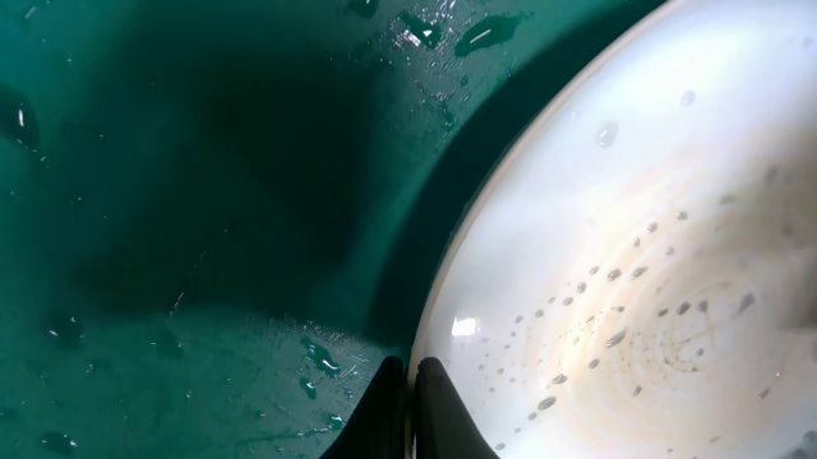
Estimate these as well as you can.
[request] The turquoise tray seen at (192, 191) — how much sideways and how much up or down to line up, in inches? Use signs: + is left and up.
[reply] (1.8, 1.6)
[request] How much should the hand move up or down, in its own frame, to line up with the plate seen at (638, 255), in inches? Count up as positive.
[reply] 0.8
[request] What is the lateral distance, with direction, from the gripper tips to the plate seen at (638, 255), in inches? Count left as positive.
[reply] -2.4
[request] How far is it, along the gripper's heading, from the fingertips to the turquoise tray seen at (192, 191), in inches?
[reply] 0.4
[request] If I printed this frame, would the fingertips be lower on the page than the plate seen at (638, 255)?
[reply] yes
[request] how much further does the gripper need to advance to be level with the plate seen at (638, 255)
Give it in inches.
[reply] 0.9
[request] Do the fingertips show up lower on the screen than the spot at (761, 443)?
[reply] no
